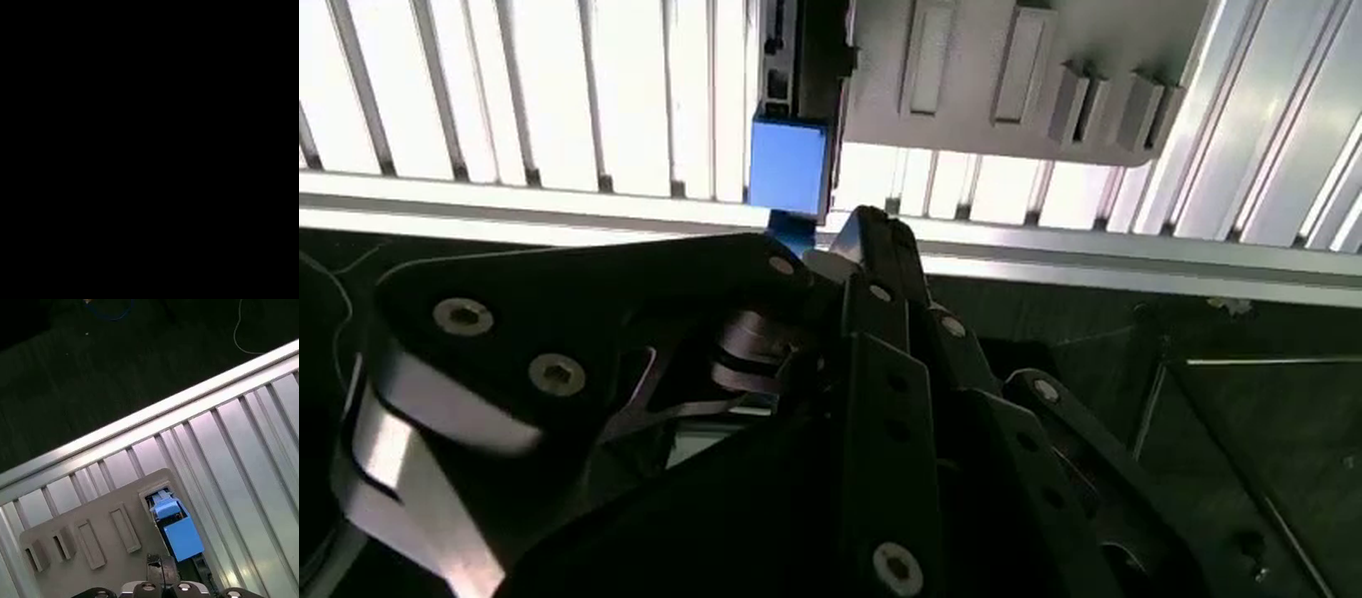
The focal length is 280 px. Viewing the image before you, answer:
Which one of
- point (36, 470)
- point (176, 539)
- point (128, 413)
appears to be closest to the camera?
point (176, 539)

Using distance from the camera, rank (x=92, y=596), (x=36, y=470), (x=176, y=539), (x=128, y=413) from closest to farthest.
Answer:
(x=92, y=596) → (x=176, y=539) → (x=36, y=470) → (x=128, y=413)

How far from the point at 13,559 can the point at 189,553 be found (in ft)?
0.85

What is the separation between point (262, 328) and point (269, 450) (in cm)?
104.2

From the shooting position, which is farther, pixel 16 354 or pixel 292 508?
pixel 16 354

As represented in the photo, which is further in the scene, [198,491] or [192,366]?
[192,366]

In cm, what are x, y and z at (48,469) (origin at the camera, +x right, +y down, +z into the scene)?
(-13.0, 2.7, 36.1)

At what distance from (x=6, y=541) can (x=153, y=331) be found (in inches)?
41.87

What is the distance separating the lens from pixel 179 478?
1.180ft

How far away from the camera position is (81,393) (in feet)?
3.83

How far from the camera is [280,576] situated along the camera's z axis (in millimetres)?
354

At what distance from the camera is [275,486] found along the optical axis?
1.183 ft

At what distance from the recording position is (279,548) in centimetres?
35.7

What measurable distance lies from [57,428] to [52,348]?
0.34 meters

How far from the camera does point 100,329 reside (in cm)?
118.8

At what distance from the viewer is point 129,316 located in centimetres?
119.5

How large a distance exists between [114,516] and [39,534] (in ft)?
0.31

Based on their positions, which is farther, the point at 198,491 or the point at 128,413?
the point at 128,413

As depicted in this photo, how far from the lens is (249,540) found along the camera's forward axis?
0.36m

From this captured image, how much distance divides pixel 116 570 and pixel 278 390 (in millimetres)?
307

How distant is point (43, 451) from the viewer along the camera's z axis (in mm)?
1152

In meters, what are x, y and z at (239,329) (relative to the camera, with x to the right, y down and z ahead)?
(0.384, -0.509, 1.202)

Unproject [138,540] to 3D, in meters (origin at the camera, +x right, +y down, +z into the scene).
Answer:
(-0.013, 0.110, 0.336)
